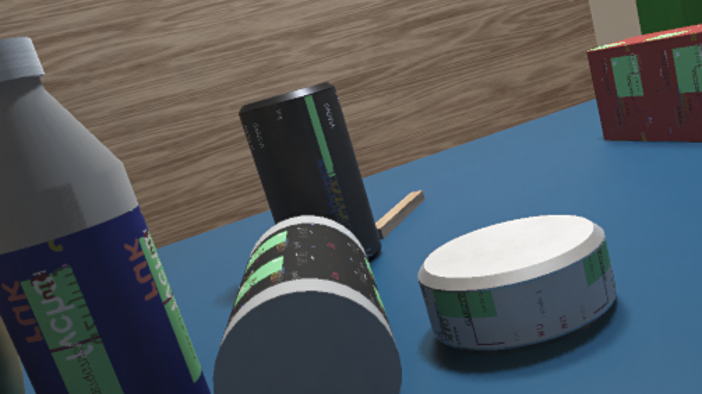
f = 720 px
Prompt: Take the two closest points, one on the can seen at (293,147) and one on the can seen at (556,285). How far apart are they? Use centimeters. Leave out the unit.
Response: 13.3

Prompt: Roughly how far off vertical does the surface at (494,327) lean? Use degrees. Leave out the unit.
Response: 0

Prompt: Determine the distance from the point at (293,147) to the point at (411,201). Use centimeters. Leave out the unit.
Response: 17.4

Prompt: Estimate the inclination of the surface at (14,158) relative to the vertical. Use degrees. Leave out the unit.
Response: 26

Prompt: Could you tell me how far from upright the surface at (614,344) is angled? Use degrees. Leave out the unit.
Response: 90

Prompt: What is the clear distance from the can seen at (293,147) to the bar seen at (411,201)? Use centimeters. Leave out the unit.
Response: 1.4

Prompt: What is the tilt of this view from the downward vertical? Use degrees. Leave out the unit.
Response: 81

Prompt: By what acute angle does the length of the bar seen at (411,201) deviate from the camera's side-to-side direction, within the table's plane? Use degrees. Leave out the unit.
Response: 67

